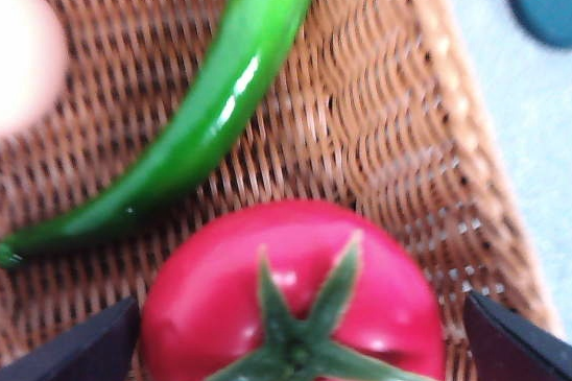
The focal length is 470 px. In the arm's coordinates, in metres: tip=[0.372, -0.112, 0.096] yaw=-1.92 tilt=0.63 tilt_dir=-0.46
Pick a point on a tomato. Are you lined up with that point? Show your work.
Tomato: pixel (295, 319)
Where the gripper would land, going straight down: (307, 307)
Offset right in the image ≈ -0.004 m
Offset up in the image ≈ -0.003 m
Image right, in the arm's axes = (cos(yaw), sin(yaw)) = (cos(-1.92), sin(-1.92)) = (-0.342, -0.940)
Image up, in the arm's axes = (-sin(yaw), cos(yaw)) = (0.940, -0.342)
Move = offset right * image right + offset up * image up = -0.004 * (-0.342, -0.940) + (-0.003) * (0.940, -0.342) = (-0.001, 0.005) m
New position = tip + move = (0.372, -0.112) + (-0.001, 0.005) = (0.371, -0.107) m
Length of the move = sqrt((-0.001)^2 + 0.005^2) = 0.005 m
Lined up (within 0.02 m)? 0.005 < 0.02, so yes
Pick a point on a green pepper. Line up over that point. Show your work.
Green pepper: pixel (212, 100)
Where the gripper would land, going straight down: (307, 307)
Offset right in the image ≈ -0.030 m
Offset up in the image ≈ 0.072 m
Image right, in the arm's axes = (cos(yaw), sin(yaw)) = (cos(-1.92), sin(-1.92)) = (-0.342, -0.940)
Image up, in the arm's axes = (-sin(yaw), cos(yaw)) = (0.940, -0.342)
Move = offset right * image right + offset up * image up = -0.030 * (-0.342, -0.940) + 0.072 * (0.940, -0.342) = (0.078, 0.004) m
New position = tip + move = (0.372, -0.112) + (0.078, 0.004) = (0.450, -0.108) m
Length of the move = sqrt(0.078^2 + 0.004^2) = 0.078 m
Lined up already (within 0.02 m)? 0.078 >= 0.02, so no
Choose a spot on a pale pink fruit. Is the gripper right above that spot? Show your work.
Pale pink fruit: pixel (2, 53)
Where the gripper would land, going straight down: (307, 307)
Offset right in the image ≈ -0.096 m
Offset up in the image ≈ 0.079 m
Image right, in the arm's axes = (cos(yaw), sin(yaw)) = (cos(-1.92), sin(-1.92)) = (-0.342, -0.940)
Image up, in the arm's axes = (-sin(yaw), cos(yaw)) = (0.940, -0.342)
Move = offset right * image right + offset up * image up = -0.096 * (-0.342, -0.940) + 0.079 * (0.940, -0.342) = (0.107, 0.063) m
New position = tip + move = (0.372, -0.112) + (0.107, 0.063) = (0.479, -0.049) m
Length of the move = sqrt(0.107^2 + 0.063^2) = 0.124 m
Lined up (within 0.02 m)? 0.124 >= 0.02, so no
